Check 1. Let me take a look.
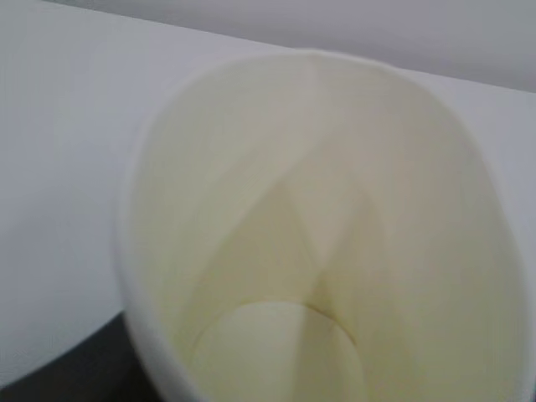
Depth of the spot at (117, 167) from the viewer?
17.4 cm
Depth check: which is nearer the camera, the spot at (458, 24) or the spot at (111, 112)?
The spot at (111, 112)
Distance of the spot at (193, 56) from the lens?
26.3 cm
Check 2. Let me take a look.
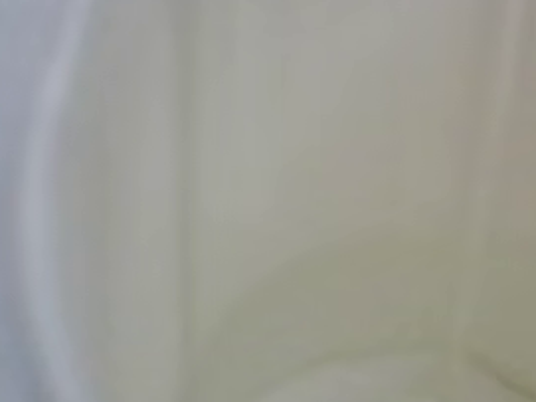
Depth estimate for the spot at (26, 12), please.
36.1 cm
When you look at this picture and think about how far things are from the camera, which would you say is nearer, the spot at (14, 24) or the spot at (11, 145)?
The spot at (11, 145)
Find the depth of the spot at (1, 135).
31.2 cm
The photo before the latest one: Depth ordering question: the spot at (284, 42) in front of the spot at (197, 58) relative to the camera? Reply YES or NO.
NO
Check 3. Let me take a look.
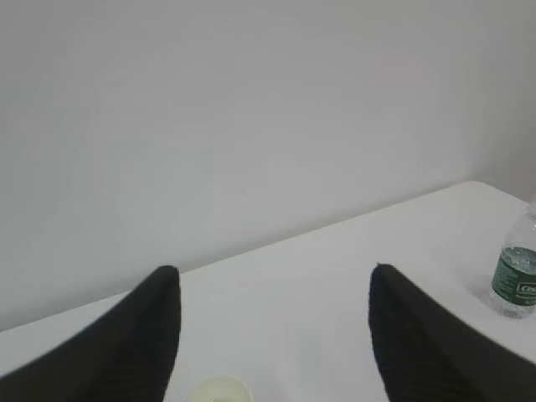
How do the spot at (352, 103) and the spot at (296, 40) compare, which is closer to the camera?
The spot at (296, 40)
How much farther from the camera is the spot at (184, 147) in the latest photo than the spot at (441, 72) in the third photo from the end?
26.0 cm
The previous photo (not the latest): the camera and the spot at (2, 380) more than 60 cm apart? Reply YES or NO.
NO
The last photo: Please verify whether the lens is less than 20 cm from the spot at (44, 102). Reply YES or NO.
NO
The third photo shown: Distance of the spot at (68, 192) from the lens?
54.0 cm
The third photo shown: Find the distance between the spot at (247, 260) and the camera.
67.1 cm
